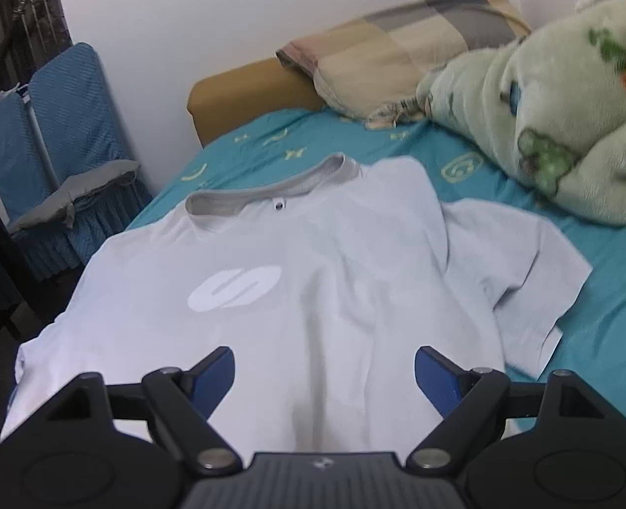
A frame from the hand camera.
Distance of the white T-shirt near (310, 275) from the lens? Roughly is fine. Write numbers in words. three hundred eight millimetres
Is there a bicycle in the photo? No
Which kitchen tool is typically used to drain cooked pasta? A colander
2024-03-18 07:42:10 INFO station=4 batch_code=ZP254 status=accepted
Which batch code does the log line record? ZP254
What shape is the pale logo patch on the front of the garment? Oval
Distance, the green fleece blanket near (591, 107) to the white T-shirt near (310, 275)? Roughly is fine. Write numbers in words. three hundred twenty-five millimetres
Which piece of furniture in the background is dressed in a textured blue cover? A chair
